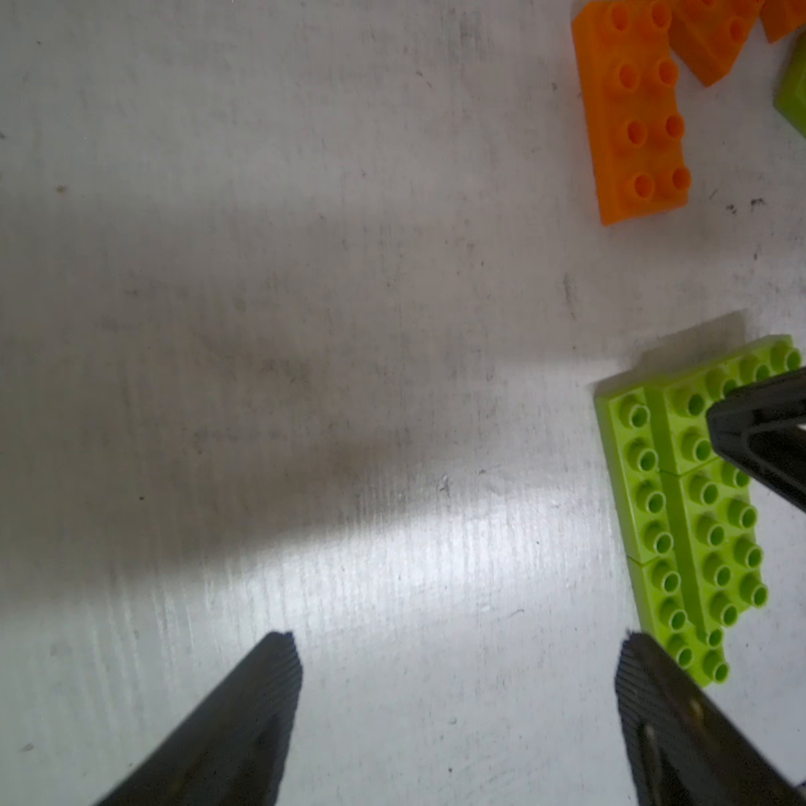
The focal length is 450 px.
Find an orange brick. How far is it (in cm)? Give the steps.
Location: (620, 31)
Edge pixels: (585, 114), (675, 103)
Size in the image = sqrt((675 - 585)**2 + (114 - 103)**2) = 91 px
Actual size ~ 3.1 cm
Depth = focal length * actual size / size in the image = 450 * 3.1 / 91 = 15.3 cm
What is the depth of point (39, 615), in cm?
12.0
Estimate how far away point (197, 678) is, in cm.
13.4
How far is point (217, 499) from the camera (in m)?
0.131
